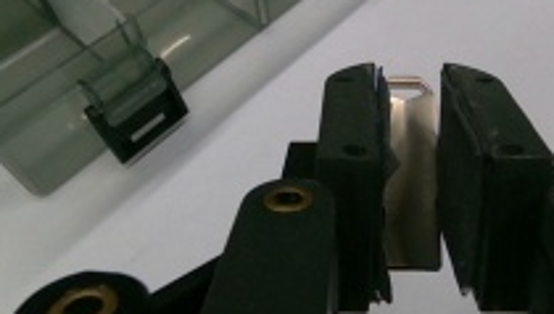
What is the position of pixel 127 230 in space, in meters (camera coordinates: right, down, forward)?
(-0.043, 0.021, 0.180)

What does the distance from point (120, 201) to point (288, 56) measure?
0.076m

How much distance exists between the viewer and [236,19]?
203mm

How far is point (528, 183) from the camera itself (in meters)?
0.073

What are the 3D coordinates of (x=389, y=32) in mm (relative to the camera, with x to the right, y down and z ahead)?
(42, -47, 211)

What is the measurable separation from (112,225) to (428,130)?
0.115 metres

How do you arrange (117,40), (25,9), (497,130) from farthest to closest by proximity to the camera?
(25,9) → (117,40) → (497,130)

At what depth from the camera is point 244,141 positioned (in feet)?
0.630

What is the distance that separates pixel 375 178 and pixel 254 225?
19 mm

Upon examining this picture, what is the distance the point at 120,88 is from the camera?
0.570 ft

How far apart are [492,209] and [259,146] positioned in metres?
0.120

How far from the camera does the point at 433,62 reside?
200mm

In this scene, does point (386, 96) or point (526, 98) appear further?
point (526, 98)

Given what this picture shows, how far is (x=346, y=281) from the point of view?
0.081 metres

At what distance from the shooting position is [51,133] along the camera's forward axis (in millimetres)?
173

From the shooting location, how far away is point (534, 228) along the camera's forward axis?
76 millimetres

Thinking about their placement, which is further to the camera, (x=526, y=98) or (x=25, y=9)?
(x=25, y=9)

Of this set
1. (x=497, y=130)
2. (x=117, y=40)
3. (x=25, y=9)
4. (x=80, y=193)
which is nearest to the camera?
(x=497, y=130)

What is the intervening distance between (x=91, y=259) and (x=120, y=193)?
0.022 meters

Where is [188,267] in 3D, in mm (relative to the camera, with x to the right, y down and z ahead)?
(-24, 31, 170)

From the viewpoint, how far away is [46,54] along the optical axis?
22.3 centimetres

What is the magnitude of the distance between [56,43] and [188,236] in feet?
0.326
